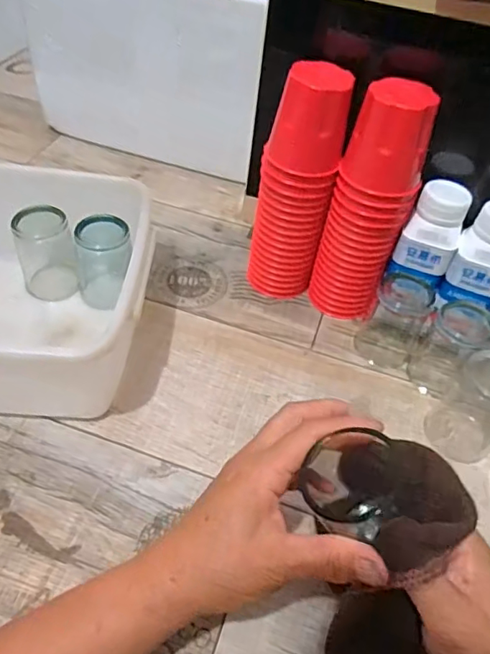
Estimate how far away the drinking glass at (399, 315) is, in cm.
47.3
